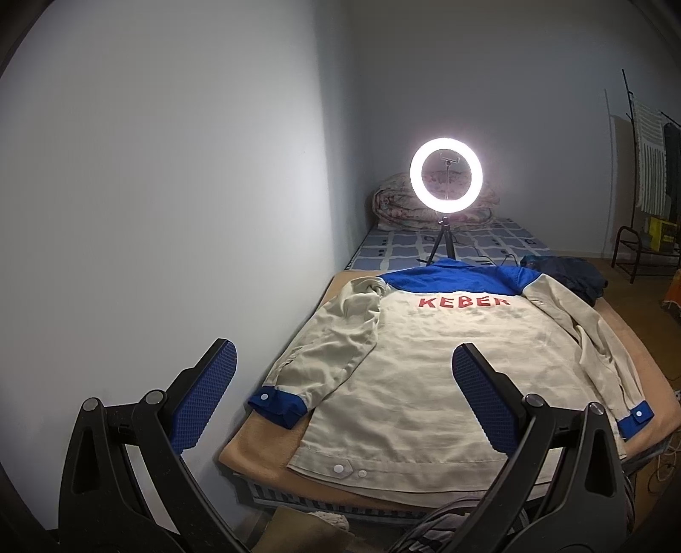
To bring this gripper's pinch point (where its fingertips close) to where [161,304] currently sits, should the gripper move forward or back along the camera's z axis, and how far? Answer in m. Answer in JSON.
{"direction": "forward", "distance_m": 0.137}

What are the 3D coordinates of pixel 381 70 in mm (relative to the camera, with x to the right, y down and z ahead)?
(294, -1455, 1494)

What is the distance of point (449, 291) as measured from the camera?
72.8cm

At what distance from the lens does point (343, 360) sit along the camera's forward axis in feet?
1.676

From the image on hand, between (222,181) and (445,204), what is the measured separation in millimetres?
736

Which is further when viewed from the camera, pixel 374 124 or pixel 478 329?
pixel 374 124

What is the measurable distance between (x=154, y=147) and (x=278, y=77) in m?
0.399

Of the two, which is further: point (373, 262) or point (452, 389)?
point (373, 262)

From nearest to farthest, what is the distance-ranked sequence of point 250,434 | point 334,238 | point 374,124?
1. point 250,434
2. point 334,238
3. point 374,124

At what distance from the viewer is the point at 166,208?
0.266m

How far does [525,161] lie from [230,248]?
203.1 cm

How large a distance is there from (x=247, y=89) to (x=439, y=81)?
5.597 ft

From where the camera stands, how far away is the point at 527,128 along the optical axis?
1354 millimetres

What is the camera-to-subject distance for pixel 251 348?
463 millimetres

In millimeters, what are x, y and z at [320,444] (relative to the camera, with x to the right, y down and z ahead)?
(-33, 276, 341)

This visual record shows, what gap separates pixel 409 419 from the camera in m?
0.367

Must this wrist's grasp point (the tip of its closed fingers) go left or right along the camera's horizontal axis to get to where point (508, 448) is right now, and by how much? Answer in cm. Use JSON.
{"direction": "right", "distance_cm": 5.3}

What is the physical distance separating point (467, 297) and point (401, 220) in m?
0.853

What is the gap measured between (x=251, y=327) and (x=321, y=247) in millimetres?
407

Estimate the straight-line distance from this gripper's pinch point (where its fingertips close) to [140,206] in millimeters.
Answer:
269

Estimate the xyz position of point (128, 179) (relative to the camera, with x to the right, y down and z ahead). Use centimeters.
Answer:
(-23.3, -9.8, 20.2)

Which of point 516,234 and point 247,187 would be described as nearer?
point 247,187

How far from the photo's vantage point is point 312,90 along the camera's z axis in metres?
0.679

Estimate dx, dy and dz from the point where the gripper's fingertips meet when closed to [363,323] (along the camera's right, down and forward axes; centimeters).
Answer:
(5.0, 9.1, 46.0)

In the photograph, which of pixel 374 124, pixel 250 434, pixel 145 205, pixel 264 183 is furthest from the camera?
pixel 374 124

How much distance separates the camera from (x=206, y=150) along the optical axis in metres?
0.319

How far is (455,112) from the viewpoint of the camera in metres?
1.494
